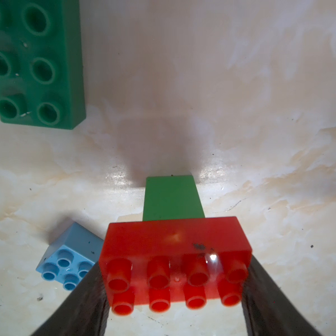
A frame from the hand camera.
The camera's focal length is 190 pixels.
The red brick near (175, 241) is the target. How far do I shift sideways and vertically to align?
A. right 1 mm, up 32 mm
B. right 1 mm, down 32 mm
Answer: A.
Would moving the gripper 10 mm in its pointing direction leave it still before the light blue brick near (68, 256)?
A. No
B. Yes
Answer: B.
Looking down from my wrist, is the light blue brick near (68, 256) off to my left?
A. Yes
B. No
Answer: A.
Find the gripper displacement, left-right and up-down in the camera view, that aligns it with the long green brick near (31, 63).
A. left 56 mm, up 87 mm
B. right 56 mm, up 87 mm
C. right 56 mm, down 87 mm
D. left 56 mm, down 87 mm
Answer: A.
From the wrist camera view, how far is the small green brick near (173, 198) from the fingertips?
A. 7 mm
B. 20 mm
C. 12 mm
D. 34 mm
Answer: D.
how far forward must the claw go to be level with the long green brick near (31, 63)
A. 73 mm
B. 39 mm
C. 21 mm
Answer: C.
